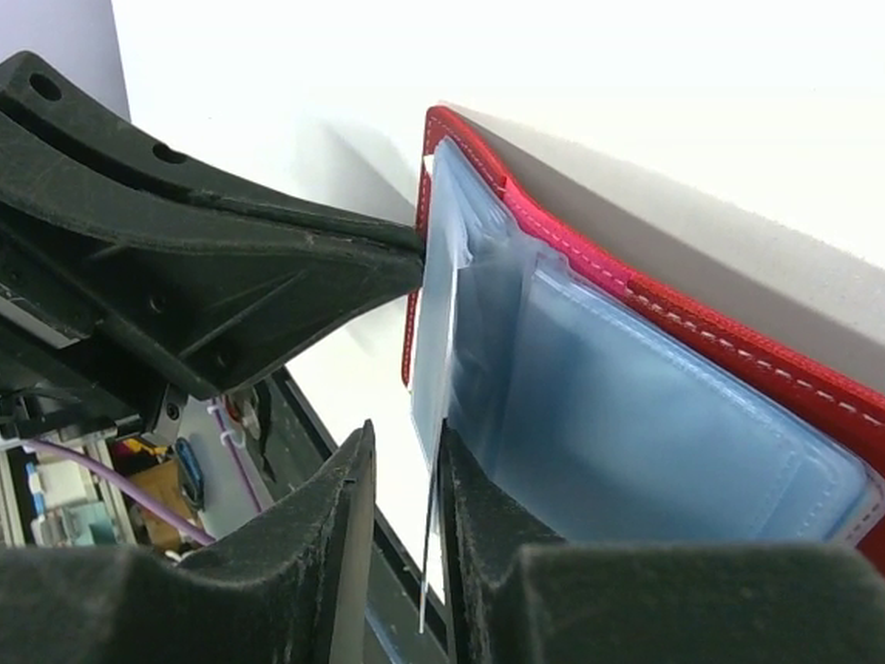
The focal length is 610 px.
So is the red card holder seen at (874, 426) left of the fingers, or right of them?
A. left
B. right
B

